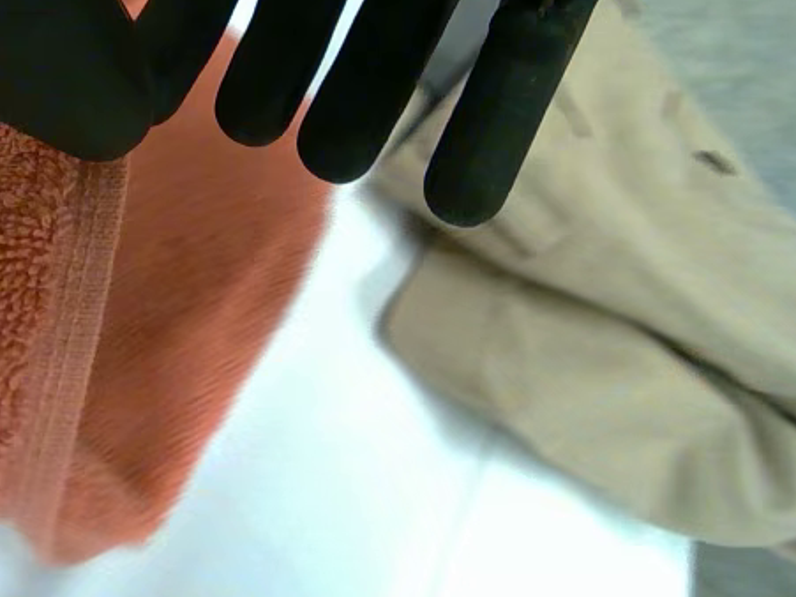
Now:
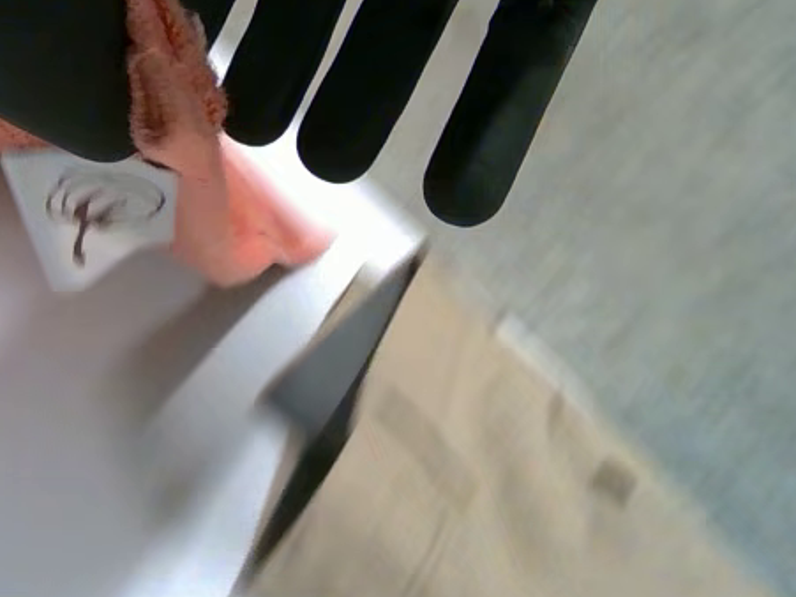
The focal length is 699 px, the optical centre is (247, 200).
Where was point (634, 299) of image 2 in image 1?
[758, 48]
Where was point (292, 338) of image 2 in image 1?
hidden
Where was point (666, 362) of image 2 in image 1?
[771, 117]
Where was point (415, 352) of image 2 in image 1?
hidden
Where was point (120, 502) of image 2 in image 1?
hidden
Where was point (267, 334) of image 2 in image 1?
hidden
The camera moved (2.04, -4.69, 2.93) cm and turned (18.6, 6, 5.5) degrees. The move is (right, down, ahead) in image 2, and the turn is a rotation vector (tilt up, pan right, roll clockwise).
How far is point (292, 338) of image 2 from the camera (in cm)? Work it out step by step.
Same point in image 1: hidden, so can't triangulate
Depth by eye ≈ 33.6 cm
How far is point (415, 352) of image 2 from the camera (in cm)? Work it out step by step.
Same point in image 1: hidden, so can't triangulate
Depth by eye ≈ 26.5 cm
